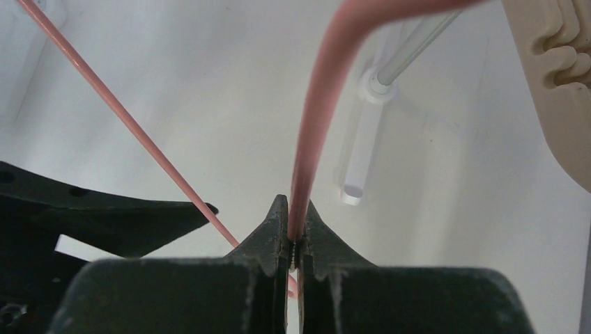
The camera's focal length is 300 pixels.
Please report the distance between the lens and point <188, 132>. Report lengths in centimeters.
44.1 centimeters
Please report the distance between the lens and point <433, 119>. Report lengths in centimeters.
47.8 centimeters
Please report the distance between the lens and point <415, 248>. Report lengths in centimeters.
45.0 centimeters
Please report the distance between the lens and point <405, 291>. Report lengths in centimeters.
3.1 centimeters
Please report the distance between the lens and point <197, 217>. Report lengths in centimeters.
19.6 centimeters
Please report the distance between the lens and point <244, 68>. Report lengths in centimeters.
46.2 centimeters
